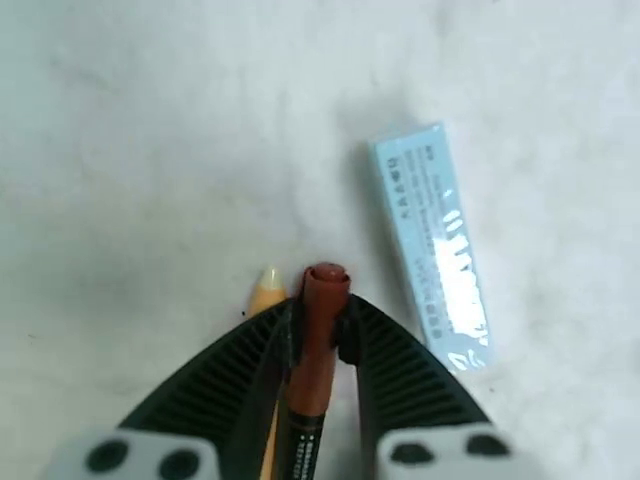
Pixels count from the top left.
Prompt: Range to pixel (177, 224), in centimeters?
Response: Measured from the camera, pixel (177, 224) is 12.4 cm away.

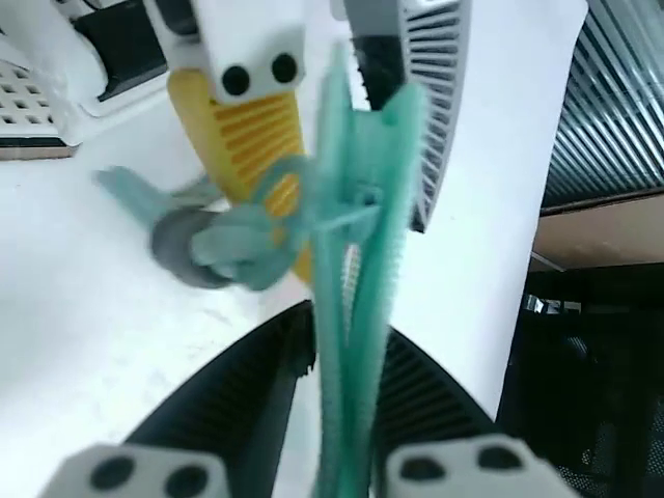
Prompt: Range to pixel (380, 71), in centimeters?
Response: Measured from the camera, pixel (380, 71) is 13.2 cm away.

